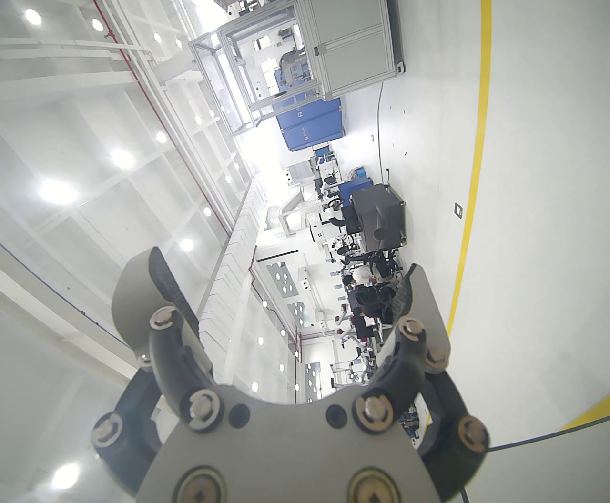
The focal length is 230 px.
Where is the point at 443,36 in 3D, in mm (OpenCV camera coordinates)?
(916, -1323, 1260)

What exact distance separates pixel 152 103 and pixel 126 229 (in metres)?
3.15

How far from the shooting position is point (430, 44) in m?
1.41

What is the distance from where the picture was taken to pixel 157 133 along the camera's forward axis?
4871mm

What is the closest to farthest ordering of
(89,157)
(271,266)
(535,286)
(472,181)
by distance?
(535,286) → (472,181) → (89,157) → (271,266)

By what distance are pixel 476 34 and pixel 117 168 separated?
4.82 meters

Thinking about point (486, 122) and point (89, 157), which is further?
point (89, 157)

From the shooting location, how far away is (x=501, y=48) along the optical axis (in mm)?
891

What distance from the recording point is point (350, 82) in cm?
196.8

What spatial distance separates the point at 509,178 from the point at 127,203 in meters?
4.92

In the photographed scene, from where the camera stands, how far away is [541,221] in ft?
3.07

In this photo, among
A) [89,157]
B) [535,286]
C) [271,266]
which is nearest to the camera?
[535,286]

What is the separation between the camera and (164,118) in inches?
198.56

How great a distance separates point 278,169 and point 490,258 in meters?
7.32

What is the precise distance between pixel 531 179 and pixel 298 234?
6.41m

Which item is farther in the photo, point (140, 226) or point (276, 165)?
point (276, 165)

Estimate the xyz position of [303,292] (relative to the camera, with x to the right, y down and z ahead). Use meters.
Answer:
(0.361, 1.312, 7.775)

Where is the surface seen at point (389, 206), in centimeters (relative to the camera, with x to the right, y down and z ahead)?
(131.6, -65.4, 307.7)

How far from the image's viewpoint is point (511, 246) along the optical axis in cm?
117.9

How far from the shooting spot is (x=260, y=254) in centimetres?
743.9

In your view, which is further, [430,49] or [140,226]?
[140,226]

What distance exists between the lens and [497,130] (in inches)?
42.99

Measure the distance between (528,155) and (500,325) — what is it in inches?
42.69
